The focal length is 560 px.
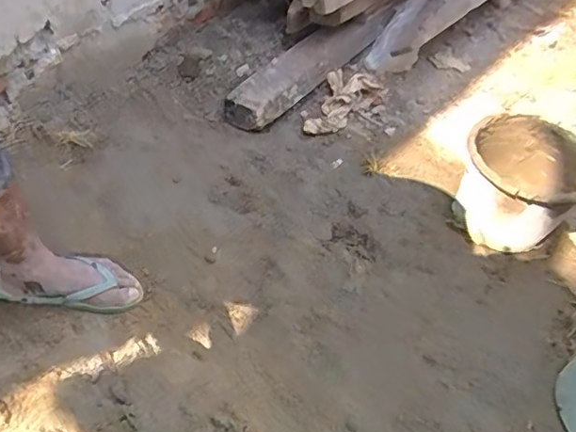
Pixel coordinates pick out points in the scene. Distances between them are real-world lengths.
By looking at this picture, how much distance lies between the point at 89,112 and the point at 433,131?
3.606ft

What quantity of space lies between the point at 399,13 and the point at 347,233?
1006 mm

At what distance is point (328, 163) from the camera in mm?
1510

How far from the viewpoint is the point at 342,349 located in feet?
3.616

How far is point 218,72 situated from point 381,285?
0.857 meters

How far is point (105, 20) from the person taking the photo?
1451 millimetres

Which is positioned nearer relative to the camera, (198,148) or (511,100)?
(198,148)

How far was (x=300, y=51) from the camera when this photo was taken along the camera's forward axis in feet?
5.733

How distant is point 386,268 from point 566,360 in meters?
0.391

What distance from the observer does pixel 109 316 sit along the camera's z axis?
1.031m

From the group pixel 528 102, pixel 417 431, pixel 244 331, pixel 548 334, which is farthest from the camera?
pixel 528 102

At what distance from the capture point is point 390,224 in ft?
4.578

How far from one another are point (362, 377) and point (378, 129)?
2.709 ft

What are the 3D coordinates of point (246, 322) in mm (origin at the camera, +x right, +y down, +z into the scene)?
(-86, 215, 1134)

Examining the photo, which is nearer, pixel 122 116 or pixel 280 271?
pixel 280 271

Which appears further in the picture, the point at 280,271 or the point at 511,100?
the point at 511,100

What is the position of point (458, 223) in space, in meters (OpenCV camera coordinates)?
(0.406, 0.018, 1.397)

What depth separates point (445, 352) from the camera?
113.9 centimetres

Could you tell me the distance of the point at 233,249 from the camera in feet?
4.083

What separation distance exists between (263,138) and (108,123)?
41.3 cm

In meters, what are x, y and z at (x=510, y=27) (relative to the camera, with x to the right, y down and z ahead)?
(0.883, -0.753, 2.360)

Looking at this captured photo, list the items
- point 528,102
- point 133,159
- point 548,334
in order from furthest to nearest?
point 528,102 > point 133,159 > point 548,334

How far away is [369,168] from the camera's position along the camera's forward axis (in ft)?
4.921
